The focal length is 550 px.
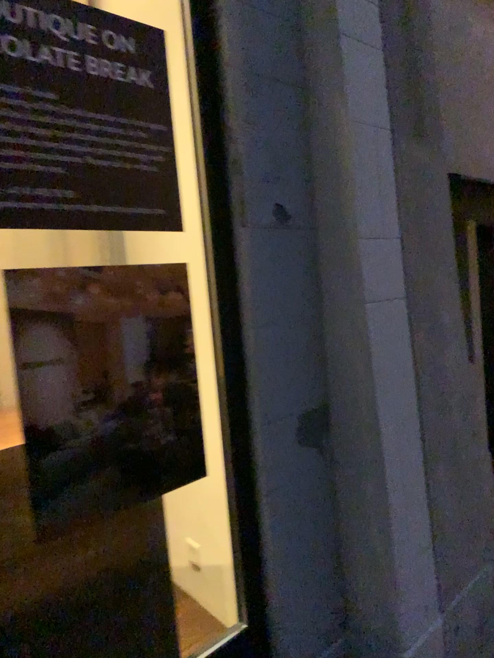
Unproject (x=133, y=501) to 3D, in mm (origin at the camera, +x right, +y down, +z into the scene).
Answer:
(-283, 454, 1387)

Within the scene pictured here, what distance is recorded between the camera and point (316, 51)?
1.66 m

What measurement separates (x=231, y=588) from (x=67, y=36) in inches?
61.7

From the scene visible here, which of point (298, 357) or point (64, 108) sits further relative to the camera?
point (298, 357)

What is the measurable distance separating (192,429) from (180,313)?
35cm

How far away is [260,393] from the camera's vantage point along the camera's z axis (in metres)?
1.64

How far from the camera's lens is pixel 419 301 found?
2.06m

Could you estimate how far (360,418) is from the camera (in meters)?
1.74

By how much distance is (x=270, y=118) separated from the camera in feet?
5.48

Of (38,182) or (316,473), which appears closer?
(38,182)

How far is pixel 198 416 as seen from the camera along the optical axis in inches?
66.6

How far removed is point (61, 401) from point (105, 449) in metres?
0.17

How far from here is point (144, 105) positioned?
1.40 meters

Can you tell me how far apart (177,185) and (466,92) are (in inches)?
104

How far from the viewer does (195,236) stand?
1.54 meters

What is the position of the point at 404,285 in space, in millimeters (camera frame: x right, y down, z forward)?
(558, -129, 1937)

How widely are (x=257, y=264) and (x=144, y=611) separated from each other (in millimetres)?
995

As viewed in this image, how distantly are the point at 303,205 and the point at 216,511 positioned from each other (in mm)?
1013

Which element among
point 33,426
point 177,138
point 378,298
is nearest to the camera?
point 33,426

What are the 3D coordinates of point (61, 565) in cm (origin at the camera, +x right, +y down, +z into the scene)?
(-43, 57, 128)

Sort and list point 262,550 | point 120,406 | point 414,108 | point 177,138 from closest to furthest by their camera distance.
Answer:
point 120,406, point 177,138, point 262,550, point 414,108

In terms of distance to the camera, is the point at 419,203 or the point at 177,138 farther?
the point at 419,203

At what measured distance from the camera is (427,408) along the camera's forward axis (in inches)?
80.1
